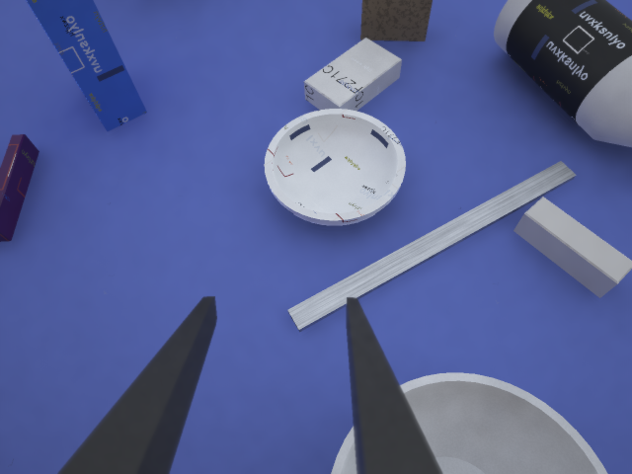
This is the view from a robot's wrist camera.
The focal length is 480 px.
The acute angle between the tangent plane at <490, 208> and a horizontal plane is 0 degrees.
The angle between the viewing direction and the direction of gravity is 30 degrees.
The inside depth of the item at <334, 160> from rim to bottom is 2.1 centimeters.
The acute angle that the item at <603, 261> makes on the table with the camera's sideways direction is 49 degrees.
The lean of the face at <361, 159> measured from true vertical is 66 degrees.
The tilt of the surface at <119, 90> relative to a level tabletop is 90 degrees.
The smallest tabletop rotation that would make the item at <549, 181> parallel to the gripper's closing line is 30 degrees.
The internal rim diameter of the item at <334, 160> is 7.8 centimeters.
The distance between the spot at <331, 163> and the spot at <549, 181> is 14.0 centimeters.
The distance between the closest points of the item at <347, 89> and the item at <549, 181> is 10.6 centimeters.
